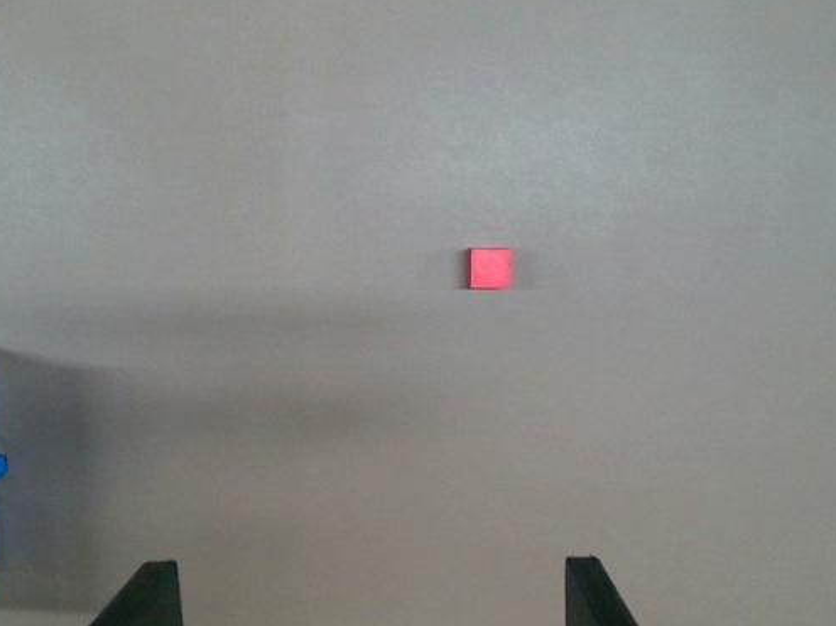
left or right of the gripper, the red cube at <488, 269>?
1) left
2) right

2

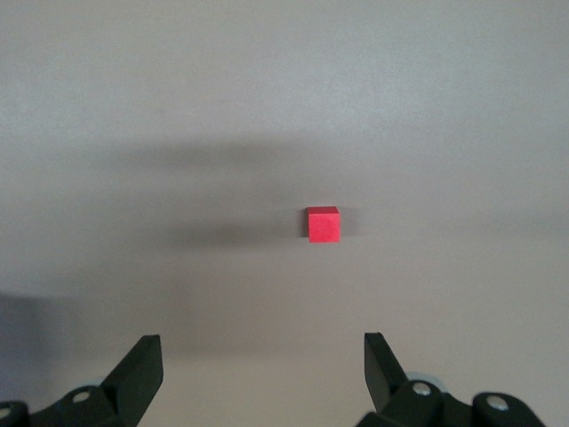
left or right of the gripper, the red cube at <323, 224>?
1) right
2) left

1

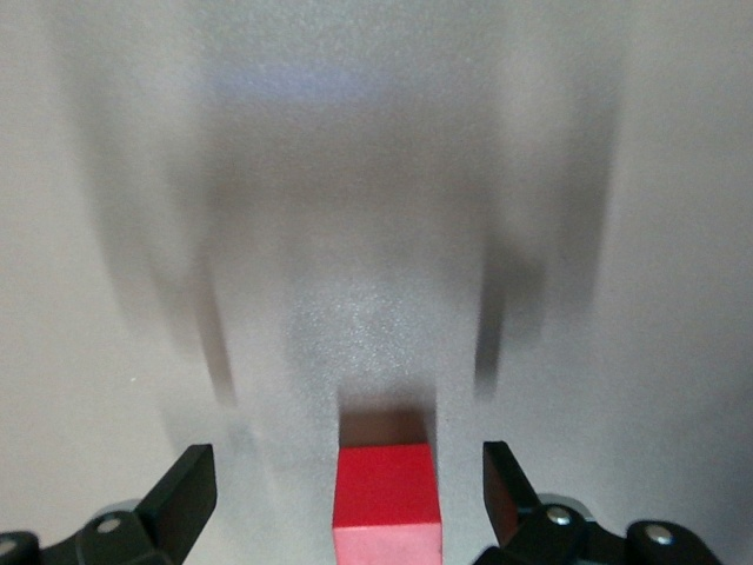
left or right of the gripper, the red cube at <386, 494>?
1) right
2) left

1

